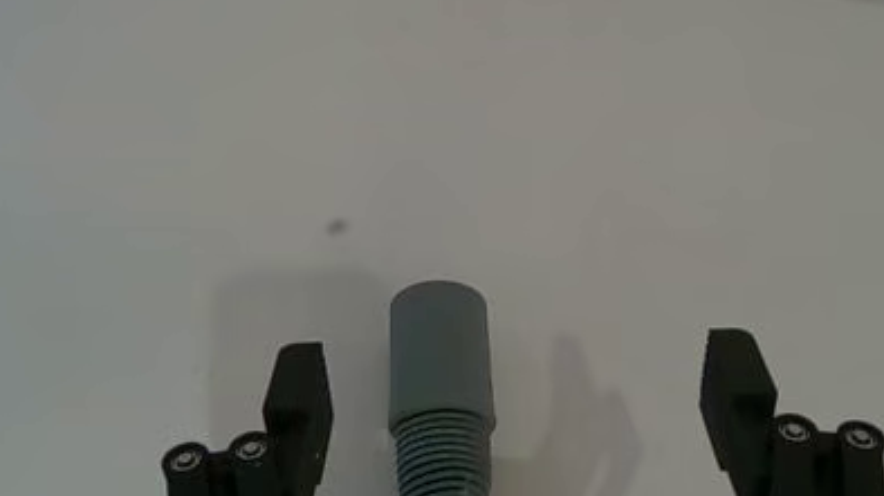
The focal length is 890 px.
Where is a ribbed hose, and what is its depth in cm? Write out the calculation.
Pixel: (445, 470)
Endpoints: (399, 488), (487, 490)
Apparent span = √((487 - 399)² + (490 - 488)²) = 88 px
Real span ≈ 2.1 cm
Distance = focal length · real span / apparent span = 890 · 2.1 / 88 = 21.2 cm
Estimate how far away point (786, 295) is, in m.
0.275
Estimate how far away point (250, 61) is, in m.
0.311
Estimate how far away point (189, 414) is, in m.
0.244
